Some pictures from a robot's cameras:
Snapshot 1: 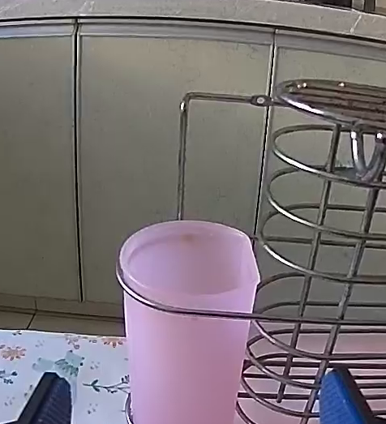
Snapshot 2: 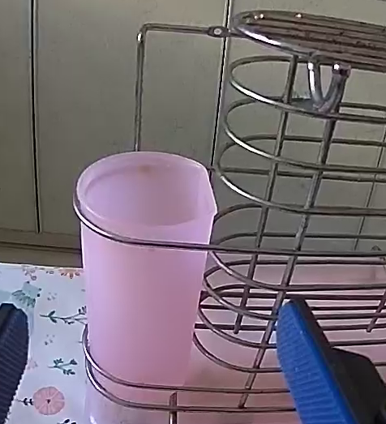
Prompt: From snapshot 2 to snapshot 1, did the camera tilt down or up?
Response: up

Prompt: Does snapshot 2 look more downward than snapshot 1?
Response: yes

